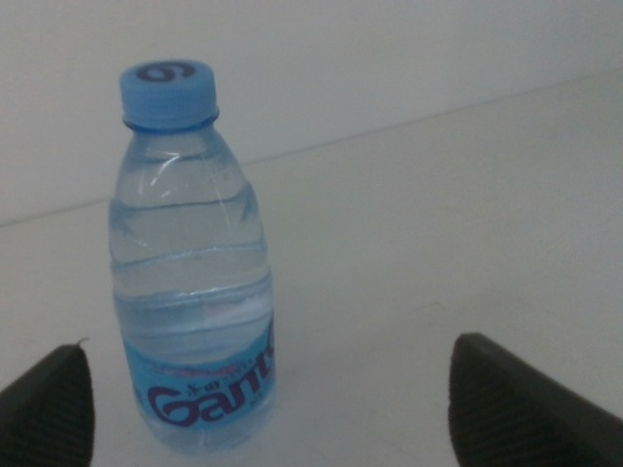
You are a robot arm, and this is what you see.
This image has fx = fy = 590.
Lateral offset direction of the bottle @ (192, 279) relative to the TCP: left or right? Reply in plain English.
Measured against the claw, the bottle @ (192, 279) lies left.
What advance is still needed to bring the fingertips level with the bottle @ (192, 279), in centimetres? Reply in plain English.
The forward distance from the fingertips along the gripper's axis to the bottle @ (192, 279) is 8.9cm.
